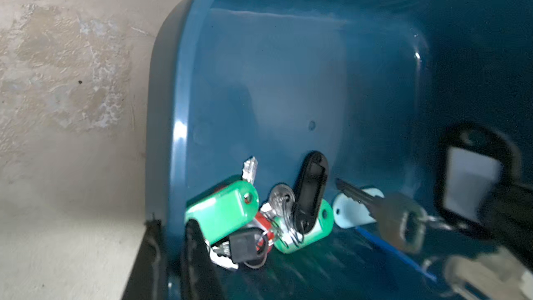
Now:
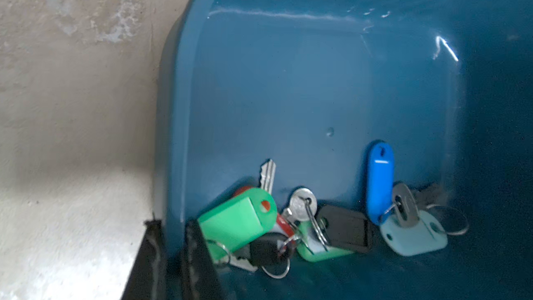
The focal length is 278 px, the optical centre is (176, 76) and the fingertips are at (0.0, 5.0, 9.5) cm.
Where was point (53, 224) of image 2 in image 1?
out of view
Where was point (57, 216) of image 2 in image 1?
[62, 297]
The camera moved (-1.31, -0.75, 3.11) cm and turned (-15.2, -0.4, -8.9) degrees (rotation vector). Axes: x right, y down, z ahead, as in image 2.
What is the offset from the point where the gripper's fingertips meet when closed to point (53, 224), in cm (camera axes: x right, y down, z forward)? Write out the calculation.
Same point in image 1: out of view, so can't triangulate
Depth by eye ≈ 13.2 cm
Right of the camera ≈ -5.9 cm
Down from the camera ≈ 6.6 cm
From the fingertips = (right, down, depth) − fingertips = (-5.9, 6.6, 13.2) − (0.0, 5.0, 9.5) = (-5.9, 1.6, 3.7) cm
Between the fingers? no
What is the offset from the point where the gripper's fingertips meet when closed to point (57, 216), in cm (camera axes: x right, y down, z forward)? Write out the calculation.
Same point in image 1: (62, 297)
Lens distortion: small
Without the rotation = (62, 297) rotated by (15.2, 0.4, 8.9) degrees = (57, 179)
Shift in y = 179 − 216 = -37 px
Pixels from centre = 179 − 76 = 103 px
Depth = (focal length × move down − pixels from centre × move ahead) ÷ shift = (278 × (-0.75) − 103 × 3.11) ÷ (-37) = (-208.5 − 320.33) ÷ (-37) = -528.83 ÷ (-37) = 14.3 cm
Right of the camera ≈ -6.1 cm
Down from the camera ≈ 6.7 cm
From the fingertips = (right, down, depth) − fingertips = (-6.1, 6.7, 14.3) − (0.0, 5.0, 9.5) = (-6.1, 1.7, 4.8) cm
Between the fingers? no
